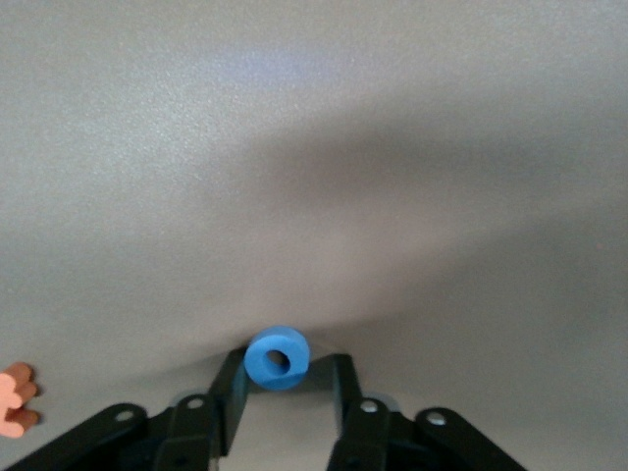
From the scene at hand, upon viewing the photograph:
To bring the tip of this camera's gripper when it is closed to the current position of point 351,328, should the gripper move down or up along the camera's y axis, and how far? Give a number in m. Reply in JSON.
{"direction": "up", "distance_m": 0.024}

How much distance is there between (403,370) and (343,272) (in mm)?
49

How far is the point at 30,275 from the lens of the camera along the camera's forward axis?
0.150 metres

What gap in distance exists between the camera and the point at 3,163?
0.140m

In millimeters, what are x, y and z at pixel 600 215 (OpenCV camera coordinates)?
(103, -8, 137)

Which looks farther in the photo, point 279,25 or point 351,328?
point 351,328

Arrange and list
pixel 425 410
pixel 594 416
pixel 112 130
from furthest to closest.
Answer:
pixel 594 416 > pixel 112 130 > pixel 425 410

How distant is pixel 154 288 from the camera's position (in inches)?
5.88

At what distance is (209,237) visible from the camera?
0.471 feet

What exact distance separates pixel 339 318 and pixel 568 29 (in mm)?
127

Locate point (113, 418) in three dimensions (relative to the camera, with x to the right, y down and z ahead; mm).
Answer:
(-58, 52, 107)

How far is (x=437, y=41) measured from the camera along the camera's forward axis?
0.125m

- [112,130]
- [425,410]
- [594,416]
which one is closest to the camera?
[425,410]

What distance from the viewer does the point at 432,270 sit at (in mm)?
144

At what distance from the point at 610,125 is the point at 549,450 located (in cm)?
13.4

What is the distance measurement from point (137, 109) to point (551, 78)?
0.143 meters

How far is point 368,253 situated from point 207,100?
80mm

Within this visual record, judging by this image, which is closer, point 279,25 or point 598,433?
point 279,25

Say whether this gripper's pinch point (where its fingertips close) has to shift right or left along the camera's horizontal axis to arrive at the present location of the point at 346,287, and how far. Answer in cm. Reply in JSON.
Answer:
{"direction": "right", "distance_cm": 2.2}

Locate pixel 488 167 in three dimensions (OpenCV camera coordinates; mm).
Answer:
(61, -25, 134)

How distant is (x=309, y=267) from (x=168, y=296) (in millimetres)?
58

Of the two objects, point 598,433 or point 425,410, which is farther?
point 598,433

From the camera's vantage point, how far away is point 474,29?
4.87 inches

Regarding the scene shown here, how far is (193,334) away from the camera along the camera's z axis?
0.153 m

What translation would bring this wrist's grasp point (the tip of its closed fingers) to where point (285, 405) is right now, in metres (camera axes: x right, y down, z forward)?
(-0.002, 0.012, -0.004)

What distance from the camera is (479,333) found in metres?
0.149

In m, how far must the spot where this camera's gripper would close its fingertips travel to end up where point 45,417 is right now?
0.110
